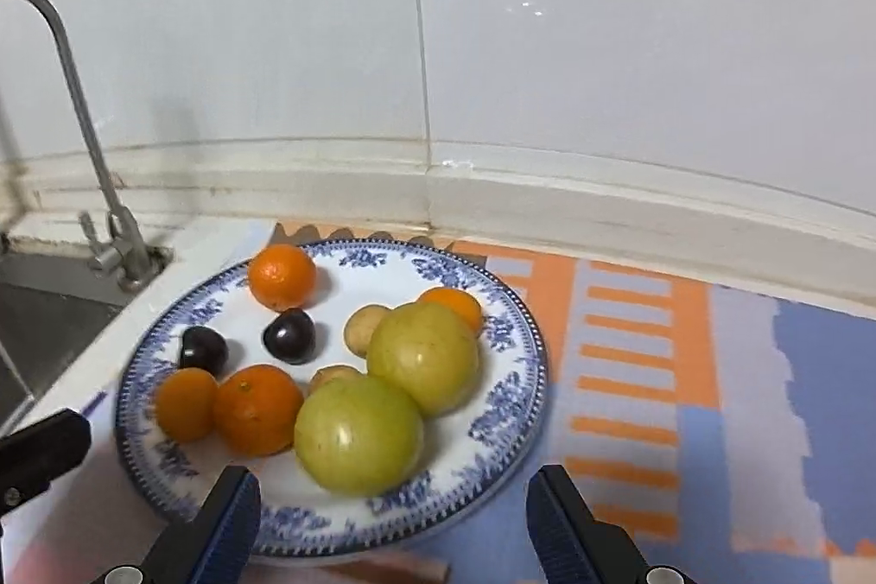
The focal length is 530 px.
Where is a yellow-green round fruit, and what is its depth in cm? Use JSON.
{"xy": [421, 350], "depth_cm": 21.6}
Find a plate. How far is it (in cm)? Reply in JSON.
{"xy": [479, 444], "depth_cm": 21.4}
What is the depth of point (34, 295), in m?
0.401
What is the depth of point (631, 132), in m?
0.292
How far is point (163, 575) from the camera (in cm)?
7.4
